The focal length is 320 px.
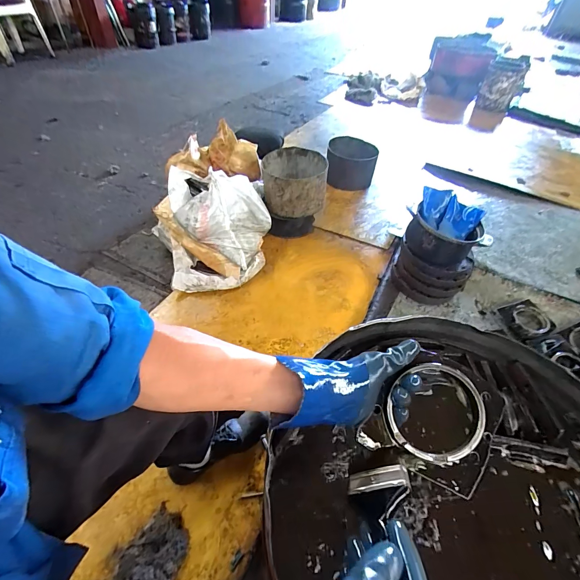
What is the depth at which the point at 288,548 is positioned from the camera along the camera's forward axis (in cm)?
41.6

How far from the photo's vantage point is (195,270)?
1.213 meters

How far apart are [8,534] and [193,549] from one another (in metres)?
0.599

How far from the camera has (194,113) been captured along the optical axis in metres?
2.253

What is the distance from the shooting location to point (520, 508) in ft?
1.488

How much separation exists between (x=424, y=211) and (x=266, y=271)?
62.2cm

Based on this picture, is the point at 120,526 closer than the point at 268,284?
Yes

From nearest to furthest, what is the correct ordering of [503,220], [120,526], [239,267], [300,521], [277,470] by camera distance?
[300,521] → [277,470] → [120,526] → [239,267] → [503,220]

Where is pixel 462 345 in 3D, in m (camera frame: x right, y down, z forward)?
(0.346, 0.111, 0.634)

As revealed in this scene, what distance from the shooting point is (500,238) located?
1.512 m

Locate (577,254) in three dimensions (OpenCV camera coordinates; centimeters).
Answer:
(128.4, -15.6, 142.8)

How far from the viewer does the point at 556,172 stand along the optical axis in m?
1.927

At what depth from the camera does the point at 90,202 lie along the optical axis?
151.0 cm

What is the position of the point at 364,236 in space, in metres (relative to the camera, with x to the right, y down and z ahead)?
(0.345, -0.245, 1.480)

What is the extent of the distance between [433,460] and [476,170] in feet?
6.706

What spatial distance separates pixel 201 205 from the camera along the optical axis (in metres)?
1.208

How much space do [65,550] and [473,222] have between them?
1272mm

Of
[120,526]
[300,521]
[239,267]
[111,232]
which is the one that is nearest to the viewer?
[300,521]

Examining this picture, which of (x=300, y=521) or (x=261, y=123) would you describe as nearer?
(x=300, y=521)

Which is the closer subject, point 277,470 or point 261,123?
point 277,470

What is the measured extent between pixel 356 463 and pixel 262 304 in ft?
2.794

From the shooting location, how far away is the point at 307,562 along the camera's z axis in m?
0.402

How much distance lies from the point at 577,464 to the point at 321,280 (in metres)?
0.918
